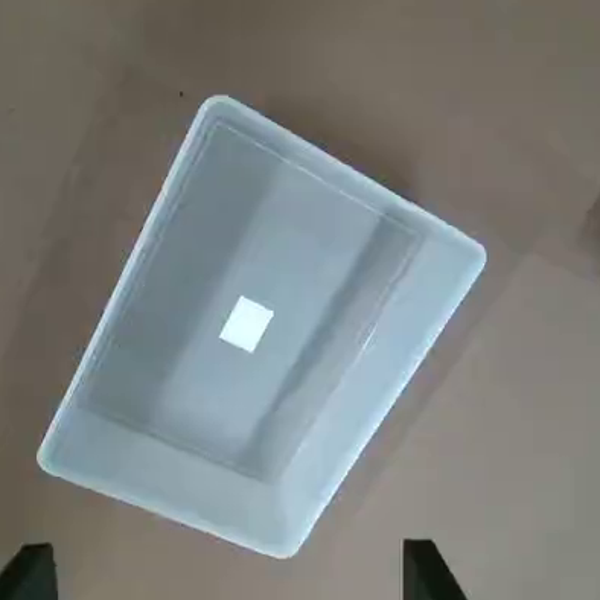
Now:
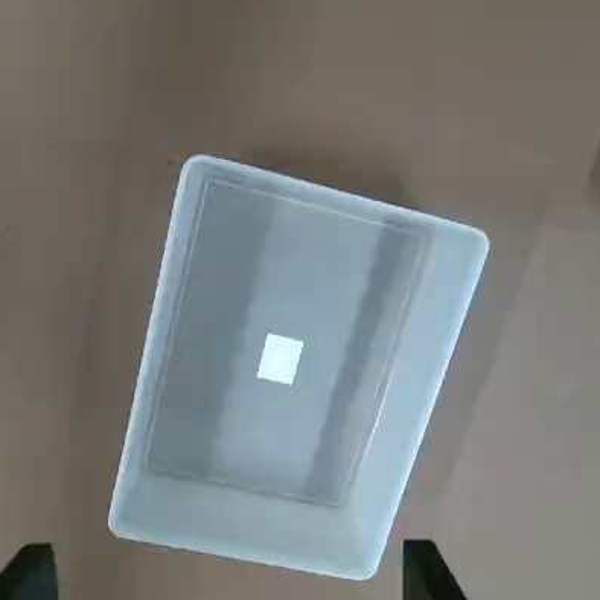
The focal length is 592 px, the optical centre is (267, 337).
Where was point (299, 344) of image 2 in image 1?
[268, 314]
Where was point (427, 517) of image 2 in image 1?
[355, 508]
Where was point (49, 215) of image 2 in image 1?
[39, 116]
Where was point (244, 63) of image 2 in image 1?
[285, 9]
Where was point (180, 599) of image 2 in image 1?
[88, 542]
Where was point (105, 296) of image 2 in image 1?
[81, 217]
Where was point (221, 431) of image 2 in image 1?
[169, 384]
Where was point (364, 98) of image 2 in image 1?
[396, 81]
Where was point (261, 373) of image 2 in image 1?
[224, 334]
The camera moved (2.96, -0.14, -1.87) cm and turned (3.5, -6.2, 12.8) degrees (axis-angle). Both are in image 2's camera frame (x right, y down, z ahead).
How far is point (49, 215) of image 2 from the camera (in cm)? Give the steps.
Match in image 1: (39, 116)
Lens distortion: small
Corrected for the turn = (39, 116) rotated by (-3.5, 6.2, -12.8) degrees = (76, 209)
Parallax in x = 76 - 49 = 27 px
Pixels from centre = 76 - 267 = -191 px
Depth = (focal length * move right - pixels from centre * move ahead) / parallax = (592 * 2.96 - (-191) * (-1.87)) / 27 = (1752.32 - 357.17) / 27 = 1395.15 / 27 = 51.7 cm
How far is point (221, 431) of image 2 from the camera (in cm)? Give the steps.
Match in image 1: (169, 384)
Lens distortion: small
Corrected for the turn = (169, 384) rotated by (-3.5, 6.2, -12.8) degrees = (250, 433)
Parallax in x = 250 - 221 = 29 px
Pixels from centre = 250 - 267 = -17 px
Depth = (focal length * move right - pixels from centre * move ahead) / parallax = (592 * 2.96 - (-17) * (-1.87)) / 29 = (1752.32 - 31.79) / 29 = 1720.53 / 29 = 59.3 cm
